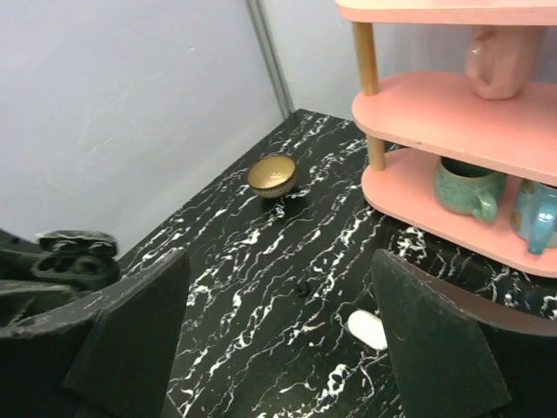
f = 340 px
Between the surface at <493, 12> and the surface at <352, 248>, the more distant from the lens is the surface at <352, 248>.
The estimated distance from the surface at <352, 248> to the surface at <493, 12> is 391 mm.
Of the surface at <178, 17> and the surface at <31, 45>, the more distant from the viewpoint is the surface at <178, 17>.
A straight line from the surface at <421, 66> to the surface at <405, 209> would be 279 mm long.
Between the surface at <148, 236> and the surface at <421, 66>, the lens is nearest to the surface at <421, 66>.
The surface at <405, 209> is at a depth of 596 mm.
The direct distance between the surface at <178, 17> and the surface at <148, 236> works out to 476 mm.
